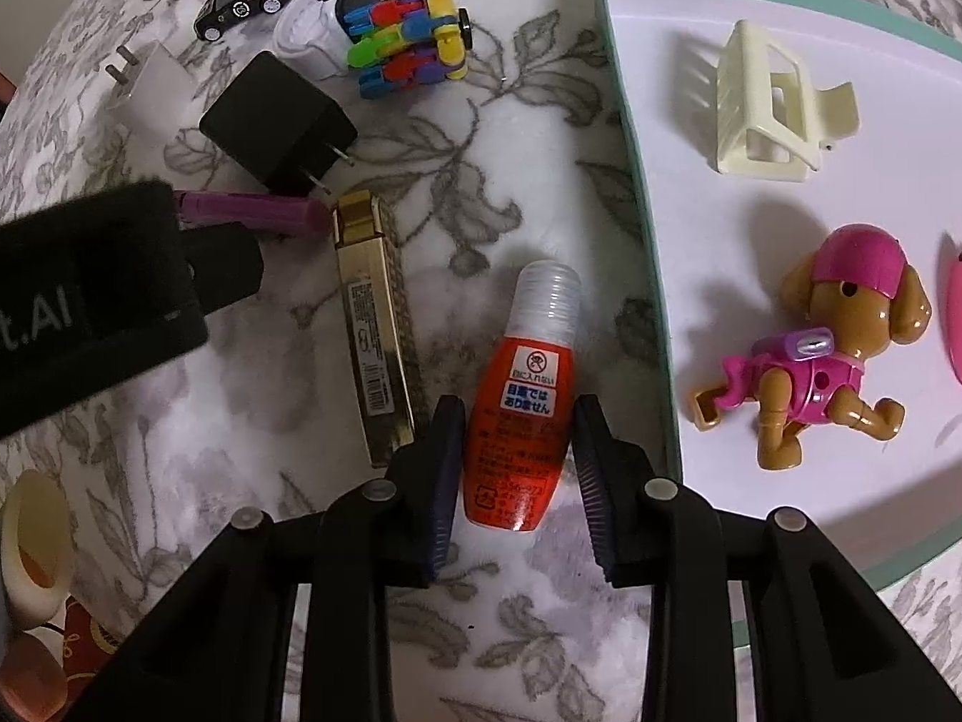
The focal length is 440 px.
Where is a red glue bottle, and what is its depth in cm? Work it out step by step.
Location: (519, 419)
Edge pixels: (477, 389), (573, 401)
Apparent size = √((573 − 477)² + (401 − 389)²) = 97 px
True size ≈ 2.6 cm
Depth = focal length × true size ÷ apparent size = 440 × 2.6 ÷ 97 = 11.8 cm
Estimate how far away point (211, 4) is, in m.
0.166
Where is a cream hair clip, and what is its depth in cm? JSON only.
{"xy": [765, 112], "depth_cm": 10.7}
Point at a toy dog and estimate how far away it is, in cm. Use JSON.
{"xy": [823, 348], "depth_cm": 9.2}
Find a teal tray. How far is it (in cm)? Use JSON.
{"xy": [648, 204], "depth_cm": 10.6}
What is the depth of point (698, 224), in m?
0.132
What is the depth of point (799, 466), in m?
0.114
